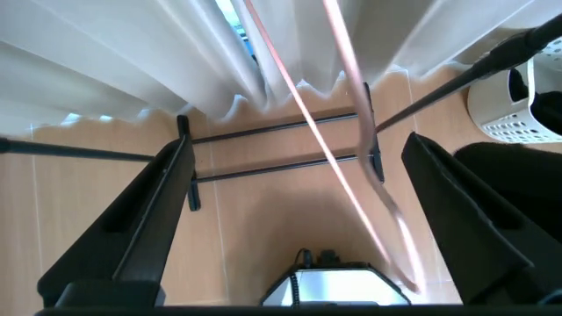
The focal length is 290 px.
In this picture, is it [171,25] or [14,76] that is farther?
[14,76]

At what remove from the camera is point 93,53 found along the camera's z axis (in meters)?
0.641

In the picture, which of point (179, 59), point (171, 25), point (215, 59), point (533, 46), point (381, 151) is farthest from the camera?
point (381, 151)

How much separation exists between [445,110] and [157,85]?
42.48 inches

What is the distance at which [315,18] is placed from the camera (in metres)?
0.647

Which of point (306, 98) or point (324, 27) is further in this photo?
point (306, 98)

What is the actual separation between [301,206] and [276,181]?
147mm

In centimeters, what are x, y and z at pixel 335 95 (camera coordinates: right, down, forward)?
(23.6, -25.6, 119.5)

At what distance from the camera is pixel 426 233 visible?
1119 millimetres

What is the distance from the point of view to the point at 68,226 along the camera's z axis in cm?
125.1

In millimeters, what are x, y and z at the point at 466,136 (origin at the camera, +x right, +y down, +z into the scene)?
(745, -80, 1127)

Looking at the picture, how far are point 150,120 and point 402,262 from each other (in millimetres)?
1205

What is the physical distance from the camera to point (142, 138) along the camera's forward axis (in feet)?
4.150

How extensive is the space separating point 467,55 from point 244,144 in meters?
0.911

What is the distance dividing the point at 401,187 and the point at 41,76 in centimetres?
122.7

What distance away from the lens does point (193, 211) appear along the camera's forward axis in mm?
1208

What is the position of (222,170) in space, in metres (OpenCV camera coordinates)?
(-0.233, 0.058, 1.214)

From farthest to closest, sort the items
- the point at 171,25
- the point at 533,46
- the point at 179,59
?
1. the point at 179,59
2. the point at 171,25
3. the point at 533,46

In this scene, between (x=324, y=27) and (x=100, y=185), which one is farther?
(x=100, y=185)

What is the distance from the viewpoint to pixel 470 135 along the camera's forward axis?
1125mm

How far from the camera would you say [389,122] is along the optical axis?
86.6cm

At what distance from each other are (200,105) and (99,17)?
0.524 m

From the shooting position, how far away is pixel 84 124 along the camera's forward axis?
1.301 metres
